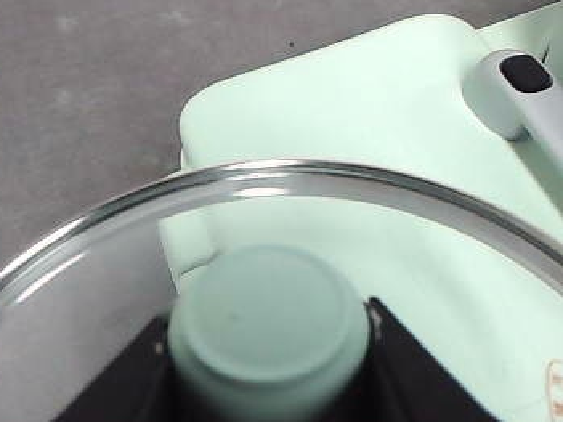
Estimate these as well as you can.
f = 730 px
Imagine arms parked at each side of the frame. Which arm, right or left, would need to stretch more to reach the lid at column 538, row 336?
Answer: left
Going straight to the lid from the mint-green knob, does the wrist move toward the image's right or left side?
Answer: right
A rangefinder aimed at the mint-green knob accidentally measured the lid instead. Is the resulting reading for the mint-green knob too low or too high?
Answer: too high
